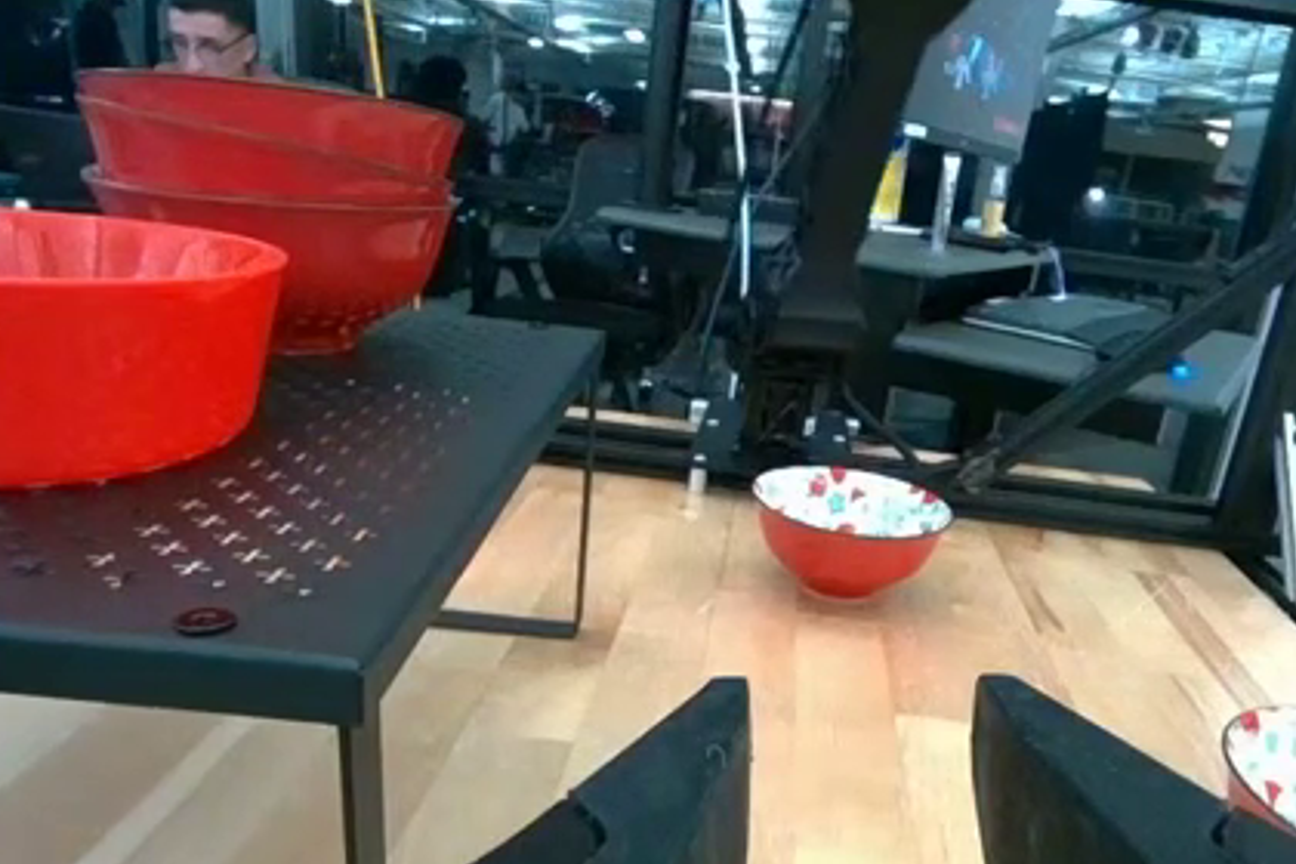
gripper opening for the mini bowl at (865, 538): 100 millimeters
